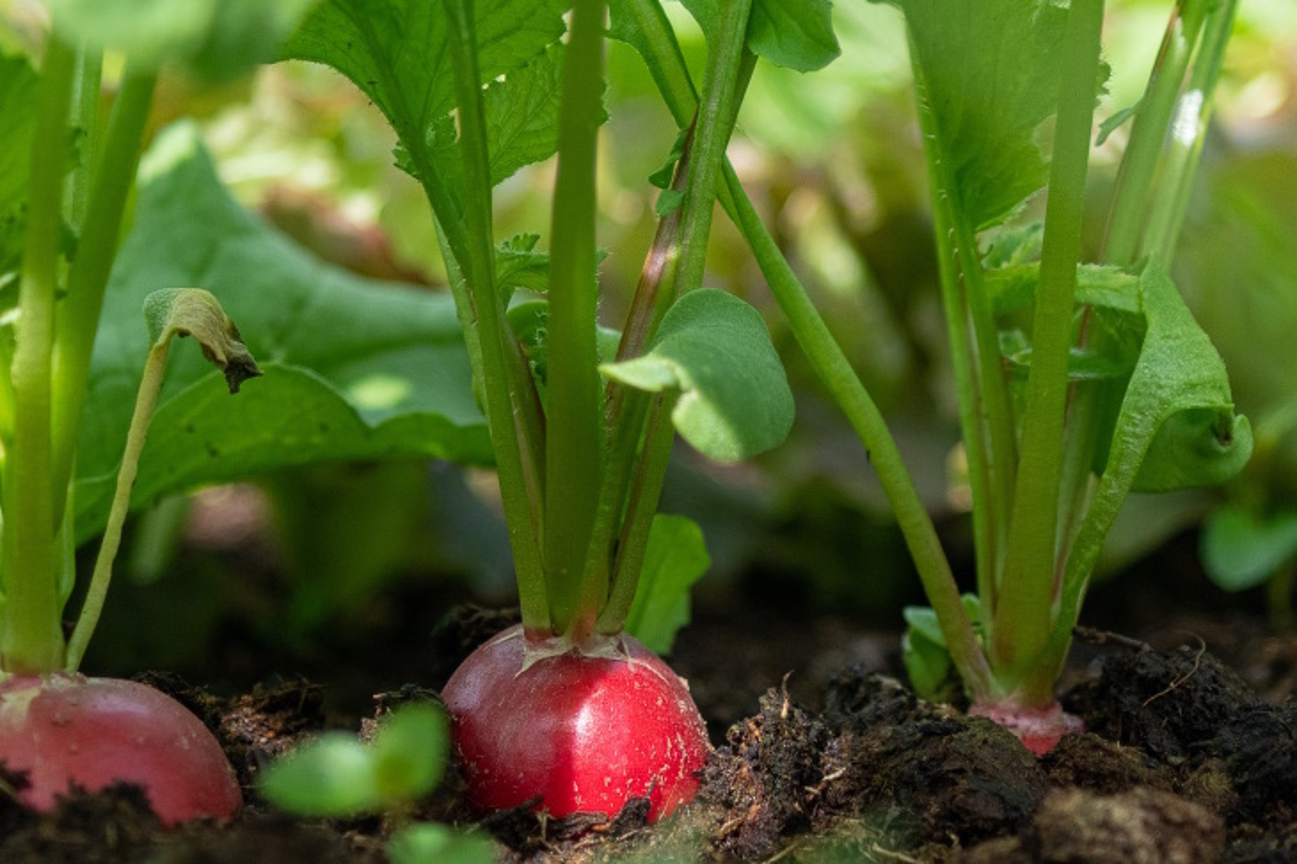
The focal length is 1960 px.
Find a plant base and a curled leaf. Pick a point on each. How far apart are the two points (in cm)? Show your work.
Plant base: pixel (1033, 724), depth ≈ 23.0 cm
Curled leaf: pixel (716, 376), depth ≈ 18.4 cm
Difference across the image ≈ 5.5 cm
Depth difference = 23.0 − 18.4 = 4.6 cm
Distance = √(difference across the image² + depth difference²) = √(5.5² + 4.6²) = 7.2 cm
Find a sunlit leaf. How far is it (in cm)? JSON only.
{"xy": [295, 336], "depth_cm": 32.4}
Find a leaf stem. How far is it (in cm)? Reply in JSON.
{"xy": [963, 360], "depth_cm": 24.3}
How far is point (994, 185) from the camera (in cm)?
23.3
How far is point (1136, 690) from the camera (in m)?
0.23
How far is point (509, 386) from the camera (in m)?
0.21
